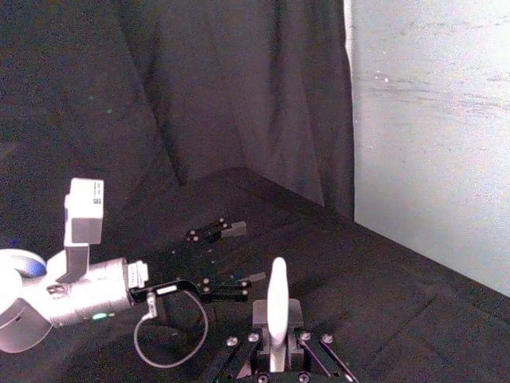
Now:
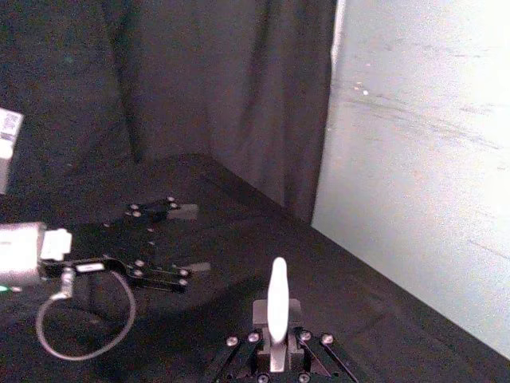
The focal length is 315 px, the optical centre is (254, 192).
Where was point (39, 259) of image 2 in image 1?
[127, 289]
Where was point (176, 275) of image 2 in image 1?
[238, 287]
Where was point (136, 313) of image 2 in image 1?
[209, 323]
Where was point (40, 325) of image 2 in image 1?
[136, 342]
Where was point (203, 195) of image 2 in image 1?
[246, 206]
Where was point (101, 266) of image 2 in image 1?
[175, 288]
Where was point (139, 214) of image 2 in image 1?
[198, 238]
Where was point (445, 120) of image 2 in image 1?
[473, 93]
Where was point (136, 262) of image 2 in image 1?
[203, 281]
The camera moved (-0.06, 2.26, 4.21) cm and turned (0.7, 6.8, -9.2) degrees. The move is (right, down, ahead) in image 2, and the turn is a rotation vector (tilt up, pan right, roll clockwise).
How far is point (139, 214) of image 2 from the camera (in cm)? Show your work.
In image 1: (198, 238)
Lens distortion: small
Corrected for the turn = (198, 238) rotated by (-0.7, -6.8, 9.2) degrees = (151, 230)
Disparity in y = 230 - 214 = 16 px
Pixels from centre = 230 - 192 = 38 px
Depth = (focal length * move down - pixels from centre * move ahead) / disparity = (315 * 2.26 - 38 * 4.21) / 16 = (711.9 - 159.98) / 16 = 551.92 / 16 = 34.5 cm
